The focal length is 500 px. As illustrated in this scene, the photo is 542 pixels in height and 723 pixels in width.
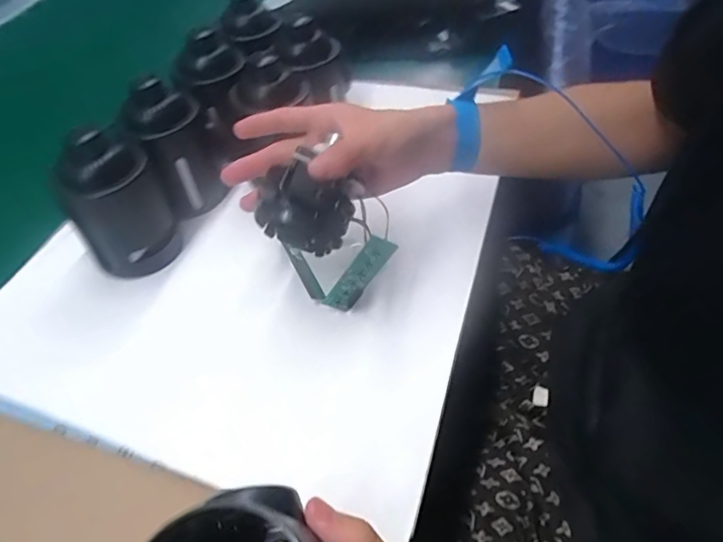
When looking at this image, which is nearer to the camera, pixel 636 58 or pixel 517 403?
pixel 517 403

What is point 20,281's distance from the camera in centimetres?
44.5

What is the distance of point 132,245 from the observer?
44.1 centimetres

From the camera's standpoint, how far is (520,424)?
0.438 m

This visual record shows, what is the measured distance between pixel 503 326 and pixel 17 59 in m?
1.019

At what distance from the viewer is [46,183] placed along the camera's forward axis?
1.040 meters

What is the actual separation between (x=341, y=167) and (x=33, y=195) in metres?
0.952

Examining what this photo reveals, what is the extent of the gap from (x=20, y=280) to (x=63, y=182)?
13.3 cm

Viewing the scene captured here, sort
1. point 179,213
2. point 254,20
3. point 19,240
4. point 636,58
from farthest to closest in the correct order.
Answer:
1. point 636,58
2. point 19,240
3. point 254,20
4. point 179,213

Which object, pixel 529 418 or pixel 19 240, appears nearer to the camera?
pixel 529 418

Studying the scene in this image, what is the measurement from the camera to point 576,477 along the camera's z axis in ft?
1.256

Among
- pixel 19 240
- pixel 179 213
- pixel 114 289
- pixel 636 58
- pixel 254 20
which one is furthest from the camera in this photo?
pixel 636 58

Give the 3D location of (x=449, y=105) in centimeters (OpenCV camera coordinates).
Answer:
(6.9, -13.1, 39.7)

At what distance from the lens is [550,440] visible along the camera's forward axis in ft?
1.351

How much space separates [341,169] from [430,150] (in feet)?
0.272

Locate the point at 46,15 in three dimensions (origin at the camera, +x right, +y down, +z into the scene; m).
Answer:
(-0.592, -0.480, 0.944)

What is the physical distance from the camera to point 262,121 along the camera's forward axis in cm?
39.5

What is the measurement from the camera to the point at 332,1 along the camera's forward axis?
72.7 cm

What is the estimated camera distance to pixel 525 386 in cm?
48.6

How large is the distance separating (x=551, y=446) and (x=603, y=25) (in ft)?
6.556

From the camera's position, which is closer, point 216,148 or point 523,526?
point 523,526

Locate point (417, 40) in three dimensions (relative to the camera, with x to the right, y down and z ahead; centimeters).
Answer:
(8.1, -33.3, 72.5)

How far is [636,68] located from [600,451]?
1.906m
